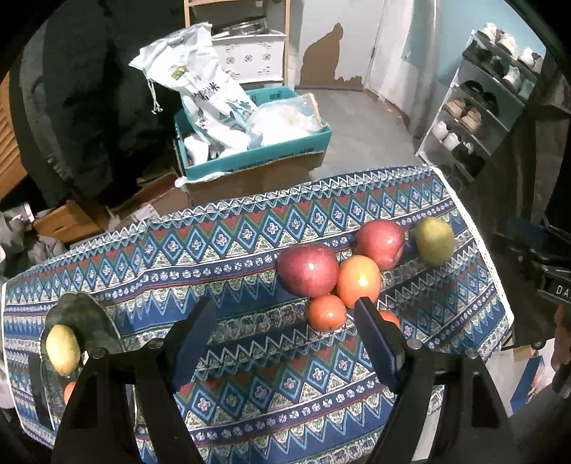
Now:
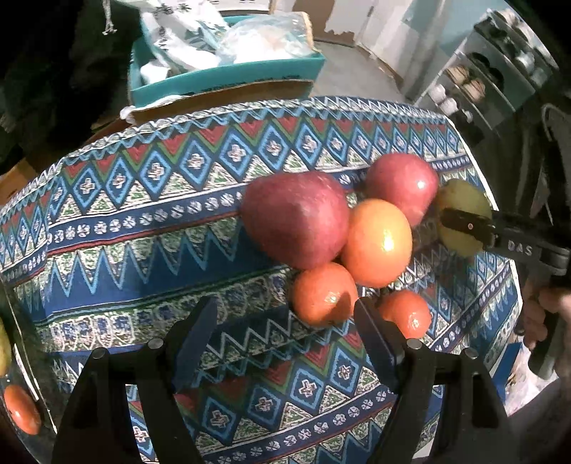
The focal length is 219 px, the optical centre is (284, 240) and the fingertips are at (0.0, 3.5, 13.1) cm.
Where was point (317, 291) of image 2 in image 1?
[320, 311]
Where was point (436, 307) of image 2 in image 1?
[415, 324]
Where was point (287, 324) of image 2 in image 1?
[306, 332]
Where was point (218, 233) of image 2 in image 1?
[264, 279]
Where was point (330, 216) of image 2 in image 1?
[325, 270]
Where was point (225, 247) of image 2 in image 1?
[268, 287]
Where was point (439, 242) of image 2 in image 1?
[419, 276]
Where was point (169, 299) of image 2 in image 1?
[235, 317]
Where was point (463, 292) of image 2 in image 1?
[442, 312]
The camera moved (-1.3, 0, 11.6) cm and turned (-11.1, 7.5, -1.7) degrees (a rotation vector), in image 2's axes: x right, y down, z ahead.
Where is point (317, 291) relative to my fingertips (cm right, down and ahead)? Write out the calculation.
Same point in image 1: (320, 311)
Lens distortion: too large to triangulate
Depth ≈ 13.3 cm
Right of the camera = (x - centre x) * depth / focal length = (317 - 284) * 13.3 / 219 = 2.0 cm
Down from the camera = (y - centre y) * depth / focal length = (291 - 240) * 13.3 / 219 = 3.1 cm
Offset = (right, down, depth) - fingertips = (2.0, 3.1, 13.3) - (0.0, 3.5, 13.1) = (2.0, -0.4, 0.2) cm
Is that point where the fingertips would close? maybe
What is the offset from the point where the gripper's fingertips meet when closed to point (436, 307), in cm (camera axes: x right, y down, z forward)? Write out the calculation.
Same point in image 1: (415, 324)
Lens distortion: too large to triangulate
Depth ≈ 18.7 cm
Right of the camera ≈ 16.5 cm
Down from the camera ≈ 7.2 cm
Offset = (right, down, depth) - fingertips = (16.5, 7.2, 18.7) - (0.0, 3.5, 13.1) = (16.5, 3.7, 5.6) cm
Is that point where the fingertips would close? no
